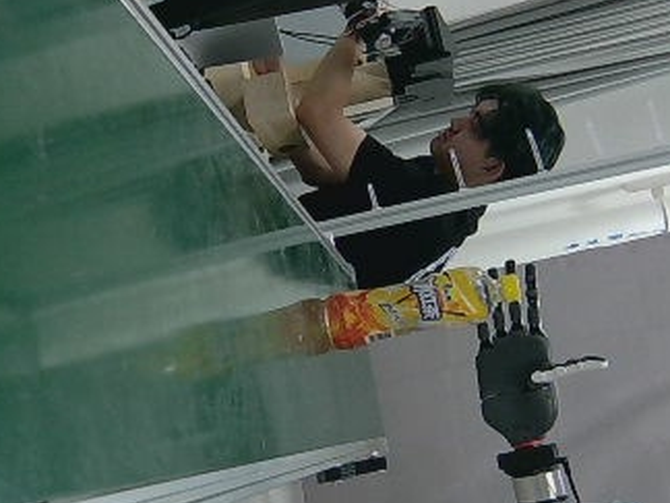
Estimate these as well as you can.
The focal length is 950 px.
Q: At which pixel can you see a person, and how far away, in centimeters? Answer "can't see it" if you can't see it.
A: (393, 168), 201.5 cm
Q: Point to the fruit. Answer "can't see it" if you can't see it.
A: can't see it
